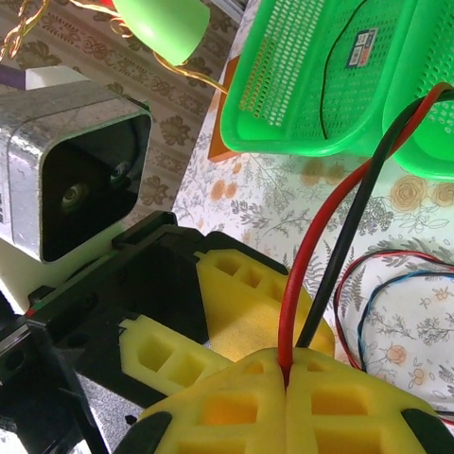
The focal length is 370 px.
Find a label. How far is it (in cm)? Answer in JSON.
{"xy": [358, 59], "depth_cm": 48.1}
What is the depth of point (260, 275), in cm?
15.1
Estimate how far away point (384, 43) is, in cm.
45.8
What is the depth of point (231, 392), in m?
0.071
